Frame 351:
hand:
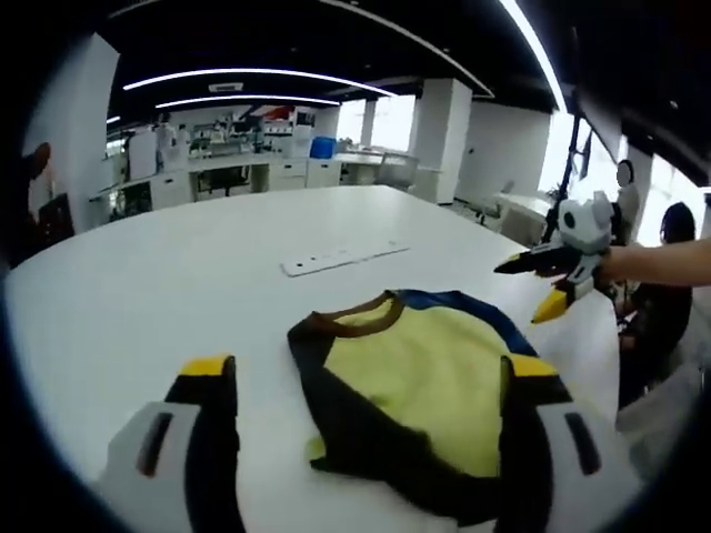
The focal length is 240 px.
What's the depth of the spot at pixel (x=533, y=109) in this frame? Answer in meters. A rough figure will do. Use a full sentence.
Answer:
The z-distance from the camera to the spot at pixel (x=533, y=109) is 3.18 meters.
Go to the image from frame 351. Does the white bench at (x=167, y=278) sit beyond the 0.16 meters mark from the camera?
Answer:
yes
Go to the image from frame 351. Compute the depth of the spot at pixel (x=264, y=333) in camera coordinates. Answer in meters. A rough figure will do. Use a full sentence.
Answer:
The picture puts the spot at pixel (x=264, y=333) at a depth of 0.27 meters.
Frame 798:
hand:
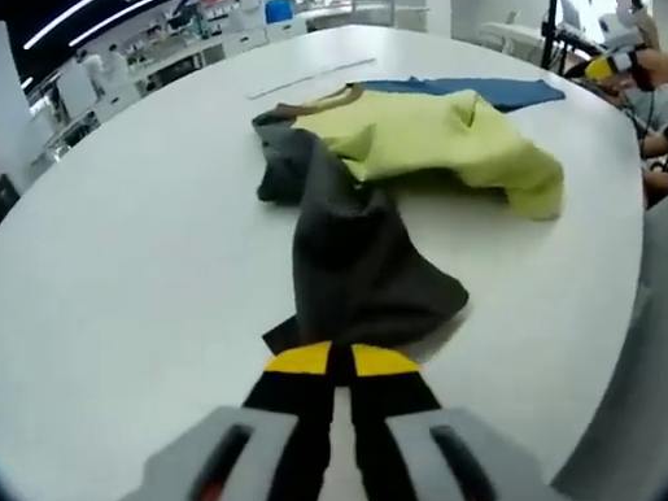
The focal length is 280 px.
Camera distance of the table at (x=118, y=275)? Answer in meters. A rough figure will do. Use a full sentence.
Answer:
The table at (x=118, y=275) lies at roughly 0.20 meters from the camera.
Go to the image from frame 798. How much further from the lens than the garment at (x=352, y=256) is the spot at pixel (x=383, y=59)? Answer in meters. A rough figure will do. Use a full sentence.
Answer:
The depth of the spot at pixel (x=383, y=59) minus the depth of the garment at (x=352, y=256) comes out to 0.34 meters.
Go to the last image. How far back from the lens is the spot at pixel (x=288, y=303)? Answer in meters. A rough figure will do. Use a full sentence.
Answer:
The spot at pixel (x=288, y=303) lies at roughly 0.17 meters from the camera.
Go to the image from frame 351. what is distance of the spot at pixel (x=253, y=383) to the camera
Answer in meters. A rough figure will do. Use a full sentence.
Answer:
The depth of the spot at pixel (x=253, y=383) is 0.20 meters.
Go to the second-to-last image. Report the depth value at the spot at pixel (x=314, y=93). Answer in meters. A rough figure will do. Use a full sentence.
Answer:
The picture puts the spot at pixel (x=314, y=93) at a depth of 5.63 meters.
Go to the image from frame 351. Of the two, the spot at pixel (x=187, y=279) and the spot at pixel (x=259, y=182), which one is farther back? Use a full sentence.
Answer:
Of the spot at pixel (x=187, y=279) and the spot at pixel (x=259, y=182), the one with the larger depth is the spot at pixel (x=259, y=182).
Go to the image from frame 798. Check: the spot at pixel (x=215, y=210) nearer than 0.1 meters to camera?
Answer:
no
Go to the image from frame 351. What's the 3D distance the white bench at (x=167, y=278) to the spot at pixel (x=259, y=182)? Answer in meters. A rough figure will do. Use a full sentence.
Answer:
distance from the white bench at (x=167, y=278) to the spot at pixel (x=259, y=182) is roughly 2.30 meters
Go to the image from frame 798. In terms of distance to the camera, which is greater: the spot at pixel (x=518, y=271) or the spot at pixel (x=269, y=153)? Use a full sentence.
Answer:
Given the spot at pixel (x=518, y=271) and the spot at pixel (x=269, y=153), the farther one from the lens is the spot at pixel (x=269, y=153).
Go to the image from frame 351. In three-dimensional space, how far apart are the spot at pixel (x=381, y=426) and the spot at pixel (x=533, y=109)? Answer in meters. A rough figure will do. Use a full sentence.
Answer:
The distance separating the spot at pixel (x=381, y=426) and the spot at pixel (x=533, y=109) is roughly 5.67 meters.
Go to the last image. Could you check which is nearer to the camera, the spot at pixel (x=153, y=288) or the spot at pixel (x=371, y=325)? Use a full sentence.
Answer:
Measured from the camera, the closer of the spot at pixel (x=153, y=288) and the spot at pixel (x=371, y=325) is the spot at pixel (x=371, y=325).
